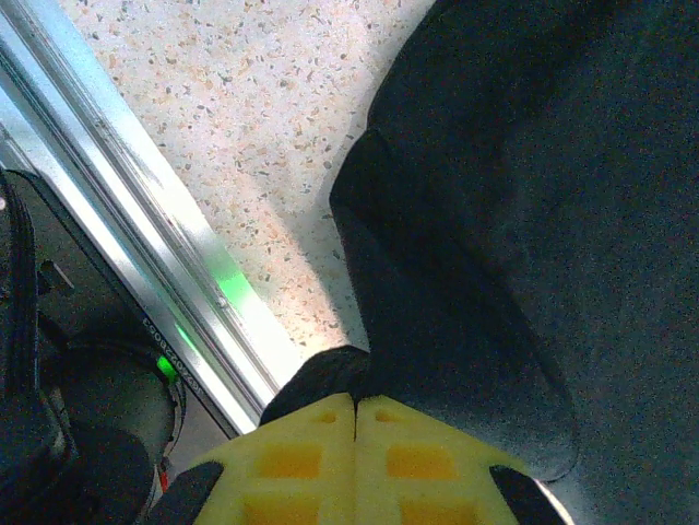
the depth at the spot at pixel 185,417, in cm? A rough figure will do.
Around 19cm.

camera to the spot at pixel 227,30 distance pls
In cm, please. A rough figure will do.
It's 17cm away.

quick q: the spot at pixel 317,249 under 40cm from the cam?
yes

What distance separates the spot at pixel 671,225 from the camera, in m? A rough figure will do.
It's 0.21m away.

